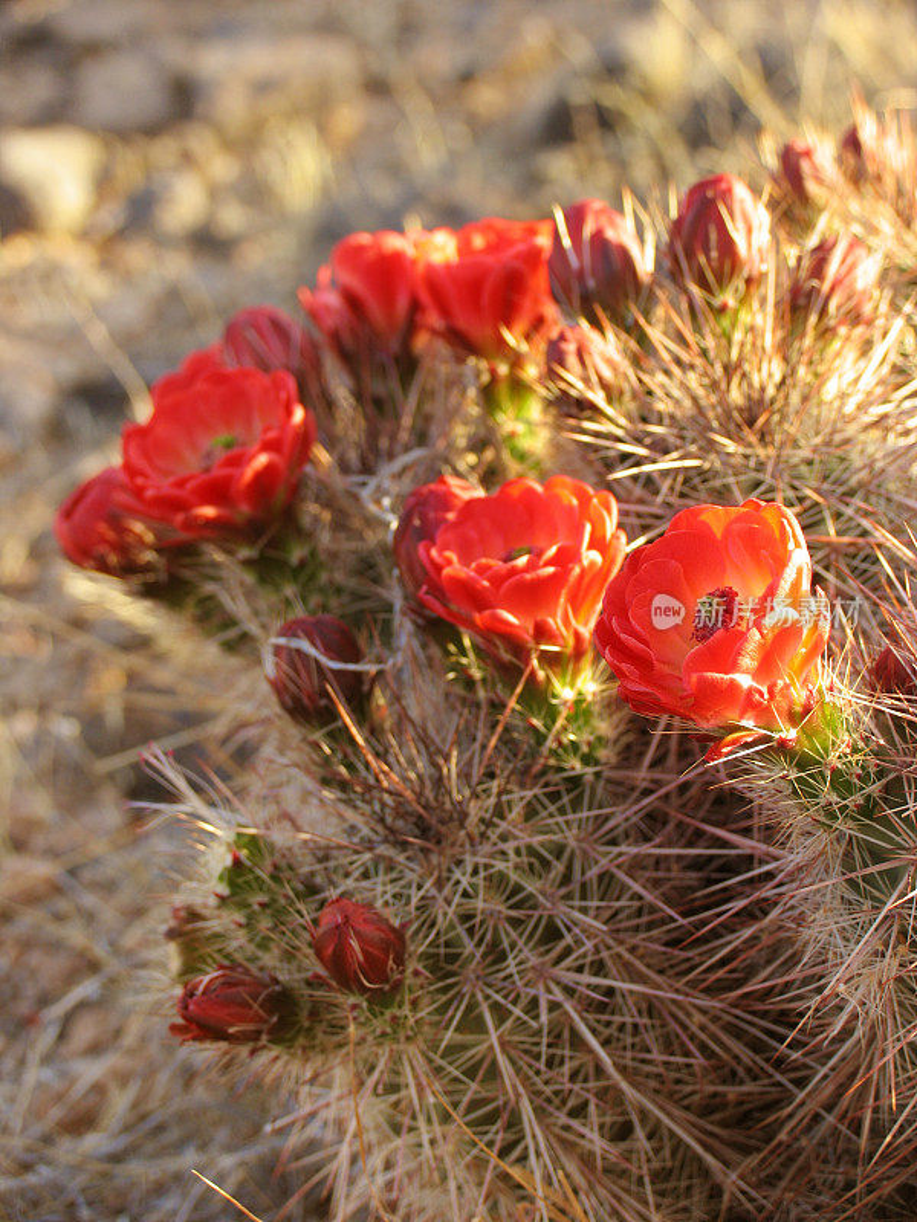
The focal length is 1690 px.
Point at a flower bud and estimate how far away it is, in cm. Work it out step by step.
Pixel: (720, 239)
Edges: (719, 303), (723, 174)
Size in pixels = sqrt((723 - 719)^2 + (303 - 174)^2) = 129 px
True size ≈ 3.4 cm
Distance = focal length * true size / size in pixels = 1690 * 3.4 / 129 = 44.5 cm
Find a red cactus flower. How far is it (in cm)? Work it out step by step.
Pixel: (716, 617)
Edges: (633, 706), (798, 526)
Size in pixels = sqrt((798 - 633)^2 + (706 - 526)^2) = 244 px
True size ≈ 5.1 cm
Distance = focal length * true size / size in pixels = 1690 * 5.1 / 244 = 35.3 cm
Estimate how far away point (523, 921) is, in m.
0.43
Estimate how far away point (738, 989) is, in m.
0.41
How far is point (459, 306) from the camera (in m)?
0.47
